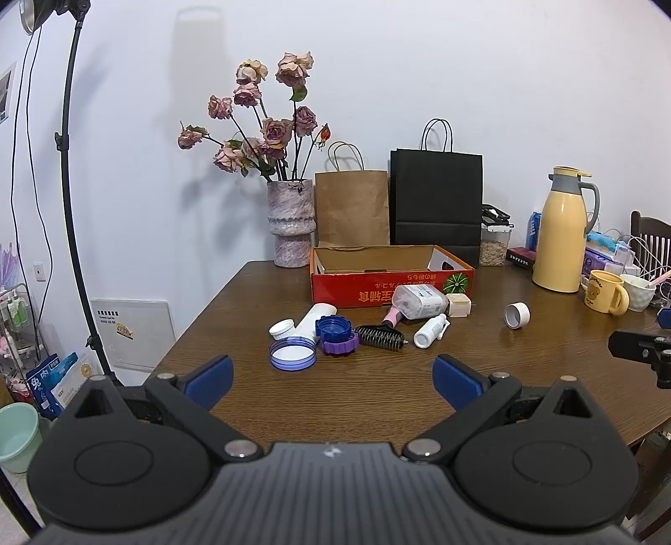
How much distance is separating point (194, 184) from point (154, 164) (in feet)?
0.581

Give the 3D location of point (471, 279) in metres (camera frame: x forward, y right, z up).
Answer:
(0.604, 0.284, 0.001)

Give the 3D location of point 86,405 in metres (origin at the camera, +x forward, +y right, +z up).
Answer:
(0.066, -0.074, -0.037)

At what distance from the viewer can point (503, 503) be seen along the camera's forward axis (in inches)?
1.51

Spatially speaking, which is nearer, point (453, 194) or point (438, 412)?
point (438, 412)

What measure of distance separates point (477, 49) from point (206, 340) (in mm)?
1126

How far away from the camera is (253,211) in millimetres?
940

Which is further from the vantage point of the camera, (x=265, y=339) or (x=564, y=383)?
(x=265, y=339)

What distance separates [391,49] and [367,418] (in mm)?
978

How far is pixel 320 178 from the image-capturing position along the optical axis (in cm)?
87.2

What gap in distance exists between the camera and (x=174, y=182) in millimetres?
910

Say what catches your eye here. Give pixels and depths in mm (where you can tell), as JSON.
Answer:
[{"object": "white ring", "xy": [517, 315]}, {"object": "white spray bottle", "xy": [430, 331], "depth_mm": 455}, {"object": "brown bag", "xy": [351, 208], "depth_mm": 865}, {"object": "white plug", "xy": [459, 305], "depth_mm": 546}, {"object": "black bag", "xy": [436, 197], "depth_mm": 804}, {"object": "red cardboard box", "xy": [390, 289], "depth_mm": 599}]

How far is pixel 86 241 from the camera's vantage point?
0.976 meters

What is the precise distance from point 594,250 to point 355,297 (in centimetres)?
71.4

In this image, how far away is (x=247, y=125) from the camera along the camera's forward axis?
0.849m

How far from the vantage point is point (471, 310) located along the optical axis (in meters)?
0.580

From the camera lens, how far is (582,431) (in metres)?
0.051
